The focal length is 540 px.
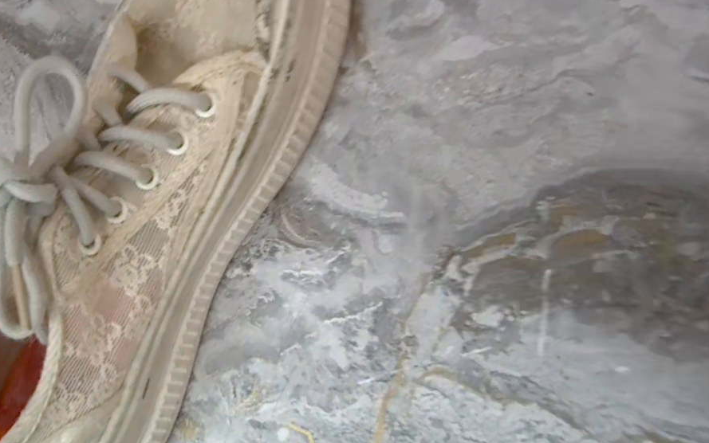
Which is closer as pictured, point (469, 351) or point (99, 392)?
point (99, 392)

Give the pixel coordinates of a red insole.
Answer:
(17,386)

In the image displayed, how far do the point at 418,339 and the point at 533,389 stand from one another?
0.04 metres

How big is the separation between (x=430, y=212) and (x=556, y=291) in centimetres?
4.6

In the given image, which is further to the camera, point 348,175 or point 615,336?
point 348,175

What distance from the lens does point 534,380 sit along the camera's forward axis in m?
0.20

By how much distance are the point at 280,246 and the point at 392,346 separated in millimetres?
57

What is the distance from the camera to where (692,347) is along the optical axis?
0.633 ft

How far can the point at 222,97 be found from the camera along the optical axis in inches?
7.16

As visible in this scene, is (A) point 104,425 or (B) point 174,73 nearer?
(A) point 104,425

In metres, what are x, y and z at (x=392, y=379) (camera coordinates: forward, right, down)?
(0.209, 0.011, 0.054)

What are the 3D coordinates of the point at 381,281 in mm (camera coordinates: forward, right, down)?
(215, 8, 21)

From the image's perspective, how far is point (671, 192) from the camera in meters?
0.20

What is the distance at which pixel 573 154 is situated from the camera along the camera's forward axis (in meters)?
0.21

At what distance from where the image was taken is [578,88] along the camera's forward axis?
21.0cm

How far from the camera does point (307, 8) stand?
19.4 cm

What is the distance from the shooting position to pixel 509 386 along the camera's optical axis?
0.20m

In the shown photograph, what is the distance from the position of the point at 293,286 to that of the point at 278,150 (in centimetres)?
5.3
